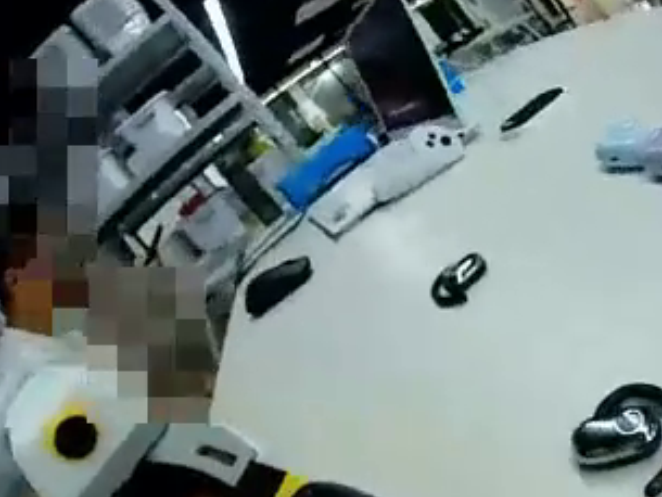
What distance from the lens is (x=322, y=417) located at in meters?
0.265

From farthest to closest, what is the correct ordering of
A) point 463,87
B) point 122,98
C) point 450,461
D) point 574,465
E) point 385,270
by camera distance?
1. point 122,98
2. point 463,87
3. point 385,270
4. point 450,461
5. point 574,465

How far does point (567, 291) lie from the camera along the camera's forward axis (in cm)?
21.7

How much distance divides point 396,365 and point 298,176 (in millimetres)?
967

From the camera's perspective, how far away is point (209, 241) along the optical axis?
2261 mm

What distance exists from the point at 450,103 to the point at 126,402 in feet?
1.807

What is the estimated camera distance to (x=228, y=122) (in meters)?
2.369

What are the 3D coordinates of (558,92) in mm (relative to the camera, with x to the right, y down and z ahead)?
(285, -220, 521)

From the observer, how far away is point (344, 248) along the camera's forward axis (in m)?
0.558

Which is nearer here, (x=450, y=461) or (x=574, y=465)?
(x=574, y=465)

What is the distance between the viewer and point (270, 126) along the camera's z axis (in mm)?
2049

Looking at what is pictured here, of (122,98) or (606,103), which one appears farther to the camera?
(122,98)

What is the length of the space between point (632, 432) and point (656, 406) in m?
0.017

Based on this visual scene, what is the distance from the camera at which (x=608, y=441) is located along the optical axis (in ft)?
0.395

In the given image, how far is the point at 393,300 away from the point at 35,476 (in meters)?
0.268

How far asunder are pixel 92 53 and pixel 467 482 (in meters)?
2.470

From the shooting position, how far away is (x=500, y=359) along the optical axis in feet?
0.684

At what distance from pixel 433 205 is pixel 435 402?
297 mm

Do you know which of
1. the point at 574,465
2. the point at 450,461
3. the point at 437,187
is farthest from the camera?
the point at 437,187

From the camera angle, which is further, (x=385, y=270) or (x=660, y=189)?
(x=385, y=270)

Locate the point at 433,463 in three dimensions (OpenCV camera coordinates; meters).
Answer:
(0.044, 0.091, 0.178)

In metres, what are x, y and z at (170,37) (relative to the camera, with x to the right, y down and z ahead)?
(-0.785, -1.106, 2.051)

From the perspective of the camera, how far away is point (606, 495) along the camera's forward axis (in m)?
0.112
